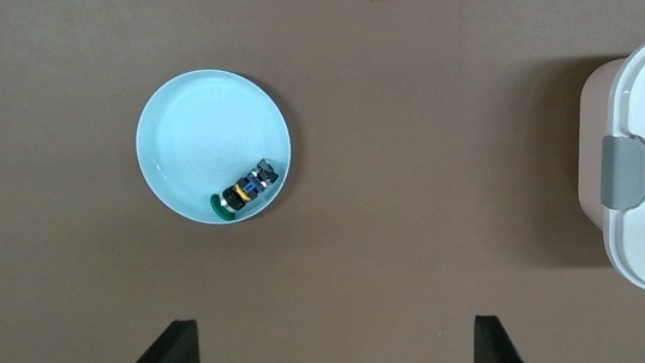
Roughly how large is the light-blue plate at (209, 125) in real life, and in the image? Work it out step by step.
Physical span ≈ 18.6 cm
Opposite edges: (136, 146), (290, 146)
Apparent span = 290 - 136 = 154 px
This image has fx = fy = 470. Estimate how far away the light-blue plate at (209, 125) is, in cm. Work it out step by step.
Distance = focal length · physical span / apparent span = 470 · 18.6 / 154 = 56.8 cm
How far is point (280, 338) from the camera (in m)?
0.603
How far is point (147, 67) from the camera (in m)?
0.551
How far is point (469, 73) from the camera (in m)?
0.539
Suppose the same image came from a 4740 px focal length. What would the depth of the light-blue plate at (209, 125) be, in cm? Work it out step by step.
Distance = focal length · physical span / apparent span = 4740 · 18.6 / 154 = 572.5 cm
